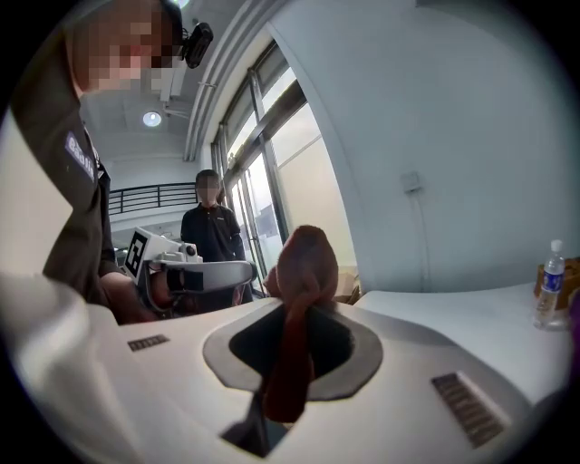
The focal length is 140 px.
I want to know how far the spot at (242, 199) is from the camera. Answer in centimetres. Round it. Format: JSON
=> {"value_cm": 226}
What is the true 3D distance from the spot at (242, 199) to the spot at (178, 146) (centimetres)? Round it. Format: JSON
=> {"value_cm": 418}
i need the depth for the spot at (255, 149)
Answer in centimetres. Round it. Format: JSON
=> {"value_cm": 181}
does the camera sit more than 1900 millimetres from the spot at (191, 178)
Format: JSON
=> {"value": true}
